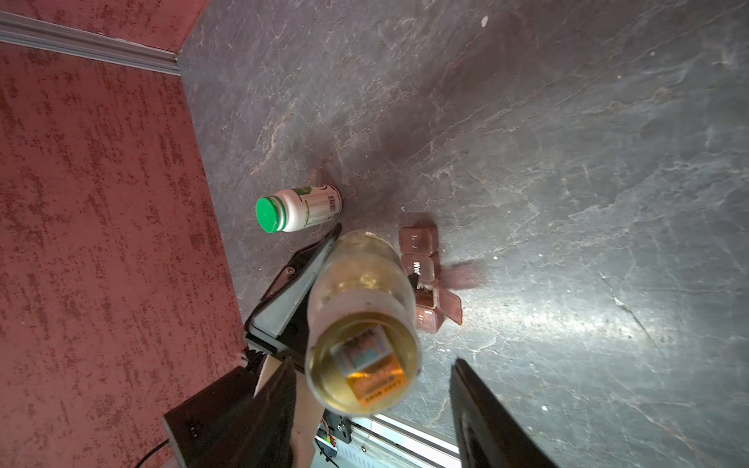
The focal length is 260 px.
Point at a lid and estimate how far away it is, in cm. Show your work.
Pixel: (266, 210)
Edge pixels: (261, 197), (275, 231)
Apparent size = √((275 − 261)² + (231 − 197)²) = 37 px
True size ≈ 4.0 cm
Distance = focal length × true size / apparent size = 260 × 4.0 / 37 = 28.1 cm
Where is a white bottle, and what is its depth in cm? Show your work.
Pixel: (297, 208)
Edge pixels: (257, 216), (340, 200)
Apparent size = √((340 − 257)² + (216 − 200)²) = 85 px
True size ≈ 11.0 cm
Distance = focal length × true size / apparent size = 260 × 11.0 / 85 = 33.6 cm
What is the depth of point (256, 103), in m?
0.462
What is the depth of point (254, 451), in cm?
6.3
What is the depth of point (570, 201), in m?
0.219
